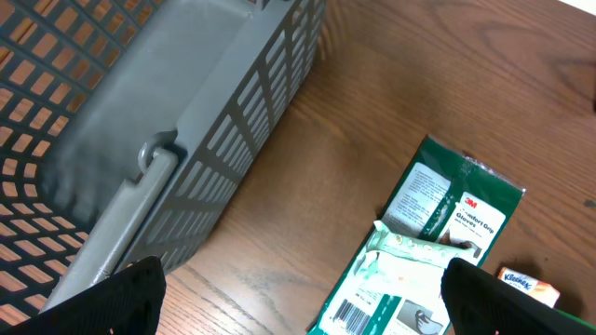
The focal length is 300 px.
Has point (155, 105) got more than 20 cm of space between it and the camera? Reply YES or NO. YES
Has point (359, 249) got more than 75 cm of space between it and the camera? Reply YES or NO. NO
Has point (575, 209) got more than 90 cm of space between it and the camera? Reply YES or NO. NO
